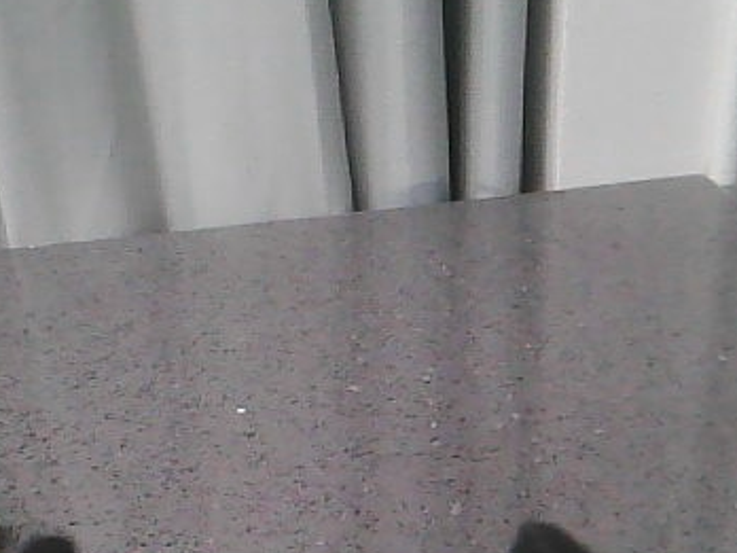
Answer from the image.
I need to know: is the countertop seen at (464,386) over 300 mm from the camera?
Yes
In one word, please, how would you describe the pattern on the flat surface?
Speckled
What's the depth of the surface at (435,373) in this frame in millimeters?
Approx. 553 mm
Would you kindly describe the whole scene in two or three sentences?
A smooth, slightly reflective surface fills most of the view, and no objects are resting on it. Behind it hangs pale grey fabric in vertical folds, with a plain whitish area to the right. Two dark shapes, probably the gripper's tips, are just visible along the bottom edge.
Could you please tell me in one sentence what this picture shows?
The picture shows a bare, glossy grey-brown surface with pale curtain-like folds behind it and dark tips poking in at the bottom edge.
How far does the camera sit from the surface at (411,505) in millimeters?
Approx. 455 mm
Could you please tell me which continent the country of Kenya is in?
Kenya is in Africa.
